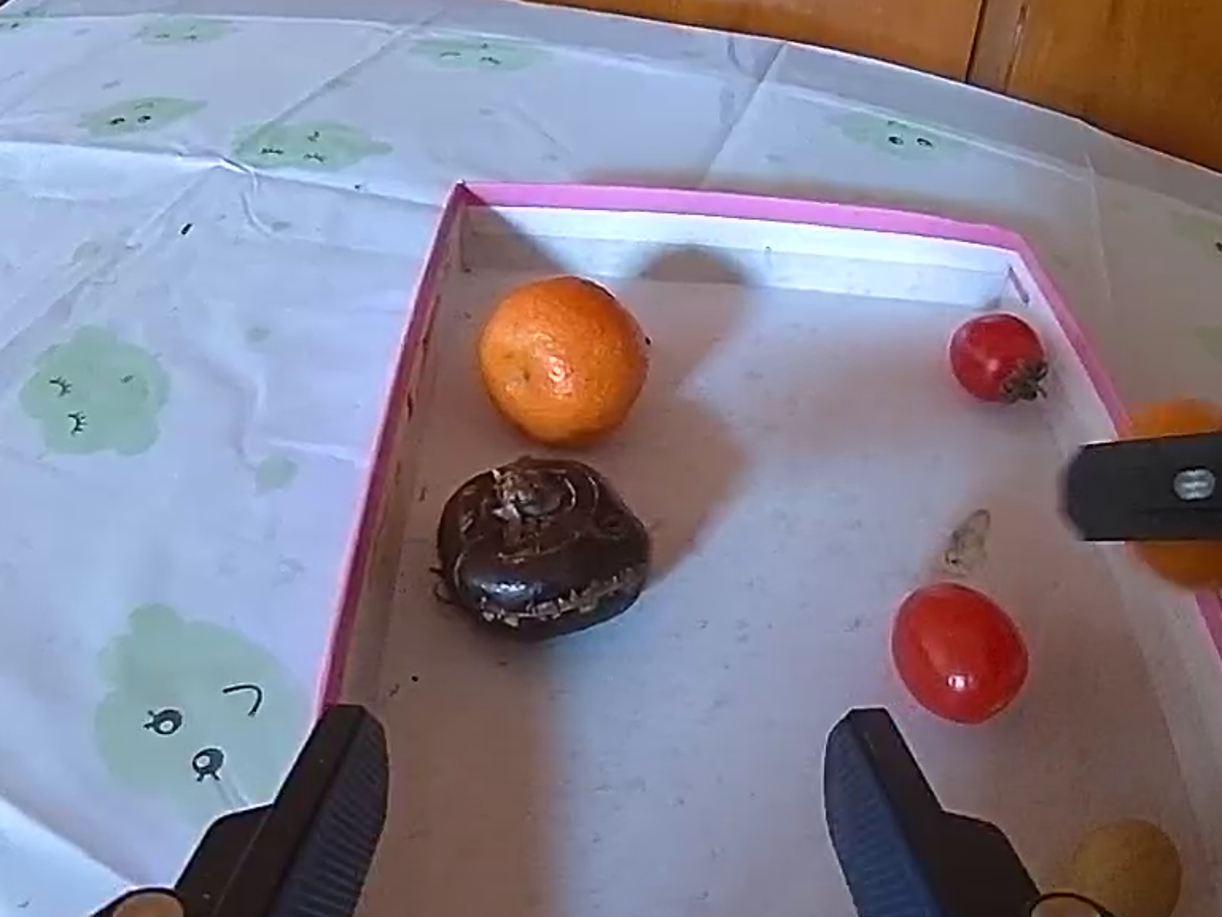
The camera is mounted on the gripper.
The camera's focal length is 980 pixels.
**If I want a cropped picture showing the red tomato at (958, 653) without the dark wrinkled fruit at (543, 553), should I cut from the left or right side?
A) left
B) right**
A

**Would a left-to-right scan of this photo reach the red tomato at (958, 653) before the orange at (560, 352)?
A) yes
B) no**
B

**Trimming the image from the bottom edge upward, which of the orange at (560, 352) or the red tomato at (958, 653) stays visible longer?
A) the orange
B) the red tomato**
A

